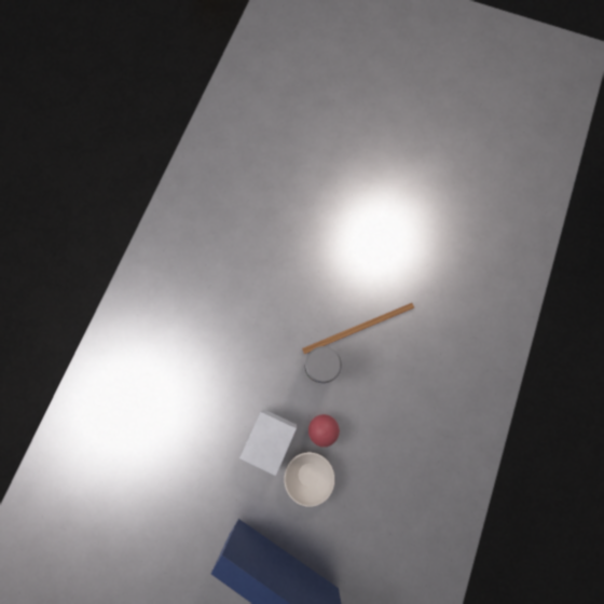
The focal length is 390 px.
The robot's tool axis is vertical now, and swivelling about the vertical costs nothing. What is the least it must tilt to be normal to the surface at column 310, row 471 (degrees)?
0

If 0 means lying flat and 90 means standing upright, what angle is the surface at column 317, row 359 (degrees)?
0

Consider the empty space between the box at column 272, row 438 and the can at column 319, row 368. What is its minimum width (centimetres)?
10

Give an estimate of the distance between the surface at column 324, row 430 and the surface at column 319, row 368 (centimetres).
13

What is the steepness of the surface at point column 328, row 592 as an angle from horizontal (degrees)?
90

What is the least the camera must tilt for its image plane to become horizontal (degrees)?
11

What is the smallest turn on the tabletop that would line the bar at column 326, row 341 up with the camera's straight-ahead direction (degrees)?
67

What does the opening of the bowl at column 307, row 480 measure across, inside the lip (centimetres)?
10

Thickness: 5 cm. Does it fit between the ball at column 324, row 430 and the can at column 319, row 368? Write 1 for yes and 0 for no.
1

